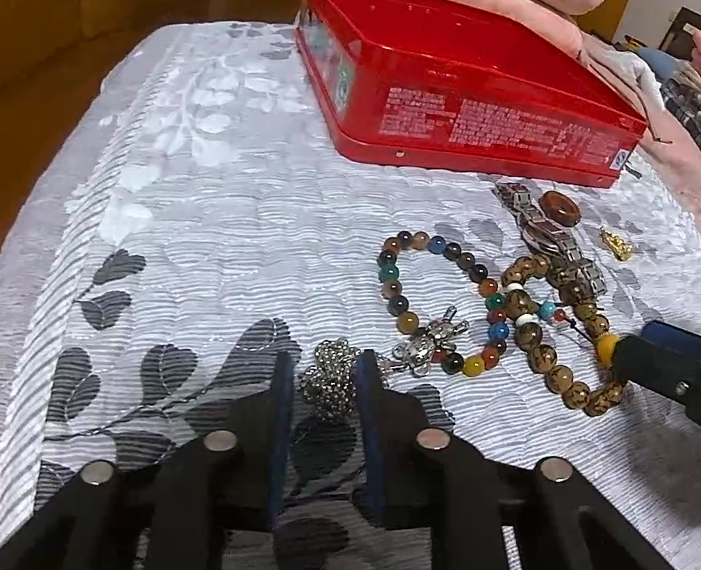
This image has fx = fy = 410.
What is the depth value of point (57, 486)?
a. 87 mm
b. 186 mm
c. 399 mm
a
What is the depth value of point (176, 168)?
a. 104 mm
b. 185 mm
b
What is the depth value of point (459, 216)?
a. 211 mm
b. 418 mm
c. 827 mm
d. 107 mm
a
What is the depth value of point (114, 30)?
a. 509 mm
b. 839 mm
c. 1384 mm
c
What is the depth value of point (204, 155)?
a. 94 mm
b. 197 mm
b
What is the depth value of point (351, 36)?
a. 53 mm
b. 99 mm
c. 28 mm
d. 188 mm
d
